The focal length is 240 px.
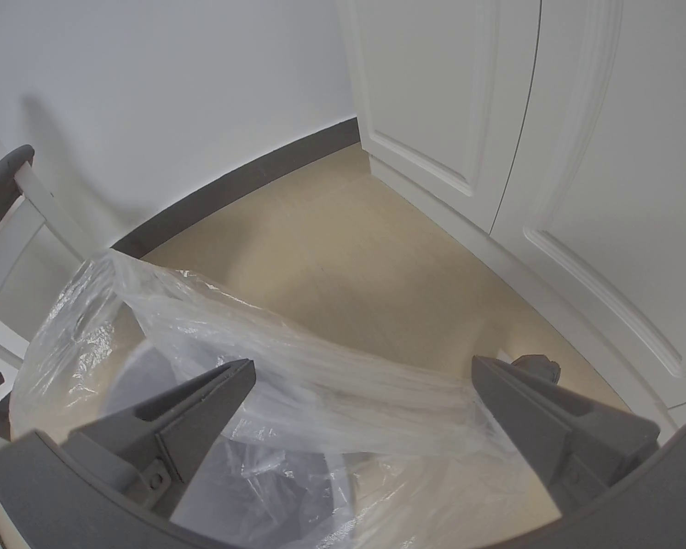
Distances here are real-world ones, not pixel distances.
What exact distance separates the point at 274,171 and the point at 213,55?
0.383 metres

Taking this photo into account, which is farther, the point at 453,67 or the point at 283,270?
the point at 283,270

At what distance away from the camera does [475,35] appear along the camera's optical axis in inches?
6.24

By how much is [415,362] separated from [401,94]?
1.465 ft

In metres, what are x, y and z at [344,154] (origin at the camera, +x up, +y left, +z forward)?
(0.406, -0.002, 0.745)

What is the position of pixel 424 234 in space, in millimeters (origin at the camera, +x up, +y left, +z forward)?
(83, -175, 488)

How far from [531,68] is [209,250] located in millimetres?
732

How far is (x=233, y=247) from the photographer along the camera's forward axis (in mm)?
587

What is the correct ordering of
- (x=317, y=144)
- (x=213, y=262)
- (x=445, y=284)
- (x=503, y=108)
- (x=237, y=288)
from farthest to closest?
(x=317, y=144), (x=213, y=262), (x=237, y=288), (x=445, y=284), (x=503, y=108)

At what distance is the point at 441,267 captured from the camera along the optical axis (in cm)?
43.7

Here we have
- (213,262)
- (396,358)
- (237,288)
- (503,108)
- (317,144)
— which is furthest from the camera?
(317,144)

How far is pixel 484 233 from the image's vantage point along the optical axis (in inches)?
14.43

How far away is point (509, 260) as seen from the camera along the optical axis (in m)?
0.343

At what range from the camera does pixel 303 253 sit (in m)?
0.527

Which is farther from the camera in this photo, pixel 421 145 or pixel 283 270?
pixel 283 270

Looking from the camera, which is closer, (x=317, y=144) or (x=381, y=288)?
(x=381, y=288)

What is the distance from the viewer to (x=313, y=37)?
1.493ft

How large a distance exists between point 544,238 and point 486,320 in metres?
0.170

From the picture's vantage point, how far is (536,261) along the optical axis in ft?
0.912

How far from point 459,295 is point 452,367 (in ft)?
0.427

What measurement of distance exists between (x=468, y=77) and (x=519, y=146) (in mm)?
107

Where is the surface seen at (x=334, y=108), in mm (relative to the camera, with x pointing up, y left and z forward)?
(522, 34, 645)

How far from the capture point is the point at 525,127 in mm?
187
